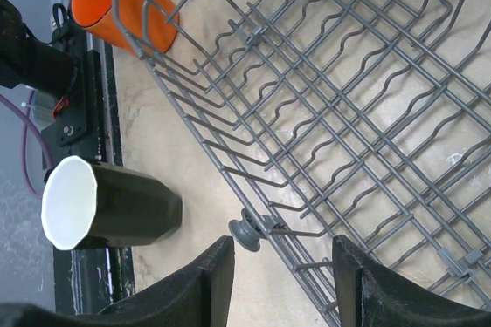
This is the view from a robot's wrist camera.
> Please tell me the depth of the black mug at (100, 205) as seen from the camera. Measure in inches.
11.2 in, roughly.
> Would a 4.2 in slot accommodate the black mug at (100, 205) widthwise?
Yep
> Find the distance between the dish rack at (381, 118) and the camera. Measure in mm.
291 mm, roughly.
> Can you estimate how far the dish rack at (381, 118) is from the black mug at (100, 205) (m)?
0.248 m or so.
